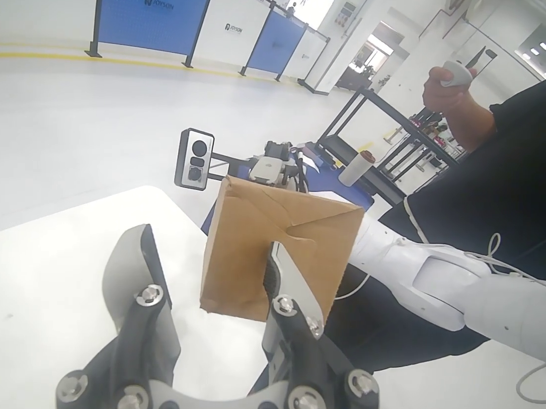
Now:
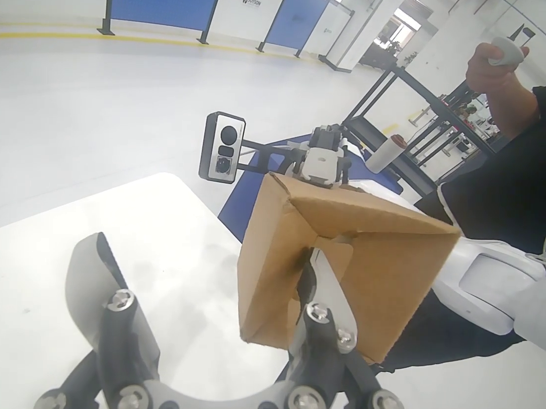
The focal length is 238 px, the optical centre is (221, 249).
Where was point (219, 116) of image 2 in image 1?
[191, 132]
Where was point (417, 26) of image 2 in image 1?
[389, 51]
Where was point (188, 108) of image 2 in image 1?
[174, 127]
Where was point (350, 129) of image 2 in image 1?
[325, 147]
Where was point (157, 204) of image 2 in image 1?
[141, 215]
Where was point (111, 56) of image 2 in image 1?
[98, 77]
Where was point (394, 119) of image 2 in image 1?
[369, 138]
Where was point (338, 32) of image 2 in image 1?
[315, 58]
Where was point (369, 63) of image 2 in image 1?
[345, 86]
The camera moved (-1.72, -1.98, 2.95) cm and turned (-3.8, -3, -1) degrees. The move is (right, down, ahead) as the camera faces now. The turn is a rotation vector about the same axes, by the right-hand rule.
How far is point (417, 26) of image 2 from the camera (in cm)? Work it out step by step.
Same point in image 1: (389, 51)
Lens distortion: too large to triangulate
Estimated depth ≈ 440.7 cm
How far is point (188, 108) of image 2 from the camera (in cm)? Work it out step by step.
Same point in image 1: (174, 127)
Lens distortion: small
With the camera's turn undone = (174, 127) rotated by (3.8, 3, 1) degrees = (188, 107)
Disparity in y = 107 - 108 = -1 px, too small to triangulate
Estimated depth ≈ 225.0 cm
